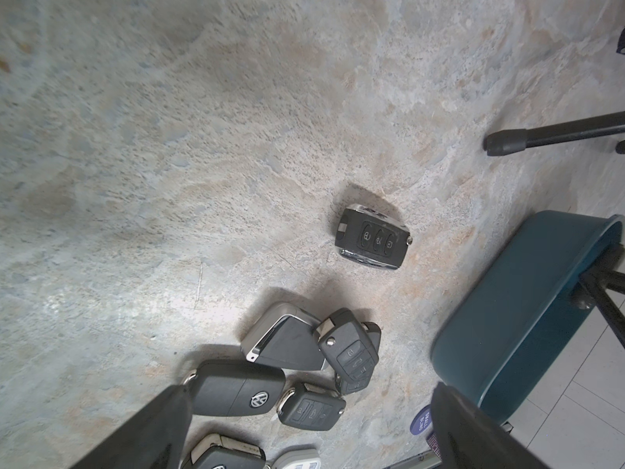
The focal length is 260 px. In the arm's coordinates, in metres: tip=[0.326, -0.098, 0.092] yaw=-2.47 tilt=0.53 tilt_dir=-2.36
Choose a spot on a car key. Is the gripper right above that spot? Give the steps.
Car key: at (310, 407)
Going straight down, the gripper lands at: (245, 286)
Offset right in the image ≈ 0.036 m
Offset up in the image ≈ -0.107 m
Image right, in the arm's axes = (cos(yaw), sin(yaw)) = (cos(-2.47), sin(-2.47)) = (-0.783, -0.622)
Image up, in the arm's axes = (-sin(yaw), cos(yaw)) = (0.622, -0.783)
Move = offset right · image right + offset up · image up = 0.036 · (-0.783, -0.622) + (-0.107) · (0.622, -0.783) = (-0.095, 0.061) m
New position = tip + move = (0.326, -0.098) + (-0.095, 0.061) = (0.231, -0.037) m
Distance to move = √((-0.095)² + 0.061²) = 0.113 m
Lined up (within 0.02 m)? 0.113 ≥ 0.02, so no
